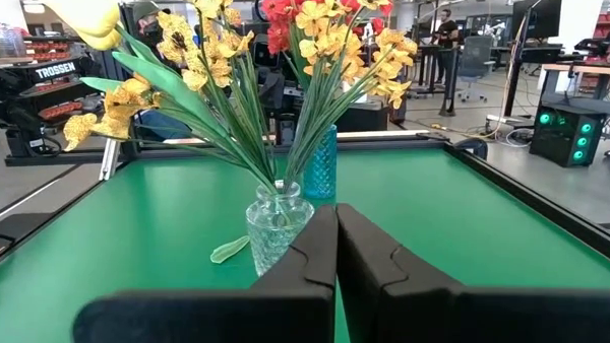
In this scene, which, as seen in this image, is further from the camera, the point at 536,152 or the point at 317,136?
the point at 536,152

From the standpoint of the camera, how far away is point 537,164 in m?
3.164

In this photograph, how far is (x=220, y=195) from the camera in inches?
22.01

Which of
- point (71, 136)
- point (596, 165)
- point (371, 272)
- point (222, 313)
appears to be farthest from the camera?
point (596, 165)

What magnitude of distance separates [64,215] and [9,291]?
0.580 feet

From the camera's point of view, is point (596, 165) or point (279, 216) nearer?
point (279, 216)

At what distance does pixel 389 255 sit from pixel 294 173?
0.255 m

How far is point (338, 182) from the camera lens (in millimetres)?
614

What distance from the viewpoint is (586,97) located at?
3.222m

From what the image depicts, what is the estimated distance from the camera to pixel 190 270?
378 millimetres

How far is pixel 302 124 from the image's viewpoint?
1.052 ft

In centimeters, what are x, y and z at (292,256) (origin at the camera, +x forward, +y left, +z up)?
(7.1, 0.3, -1.8)

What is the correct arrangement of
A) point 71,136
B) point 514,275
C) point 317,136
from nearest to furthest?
point 71,136 < point 317,136 < point 514,275

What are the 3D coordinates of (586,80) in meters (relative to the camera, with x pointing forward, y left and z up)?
(3.361, -2.829, 0.916)

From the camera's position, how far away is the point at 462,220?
0.478m

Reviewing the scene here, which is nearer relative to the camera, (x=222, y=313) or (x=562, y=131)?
(x=222, y=313)

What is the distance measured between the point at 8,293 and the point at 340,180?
485mm

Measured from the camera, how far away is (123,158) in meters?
0.735

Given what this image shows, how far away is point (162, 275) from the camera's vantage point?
0.370 metres

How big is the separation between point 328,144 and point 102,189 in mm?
421

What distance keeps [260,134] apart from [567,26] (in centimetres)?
442.0

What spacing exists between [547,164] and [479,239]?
134.89 inches

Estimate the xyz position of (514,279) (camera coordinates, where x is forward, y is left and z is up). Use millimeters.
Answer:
(362, -226, -117)
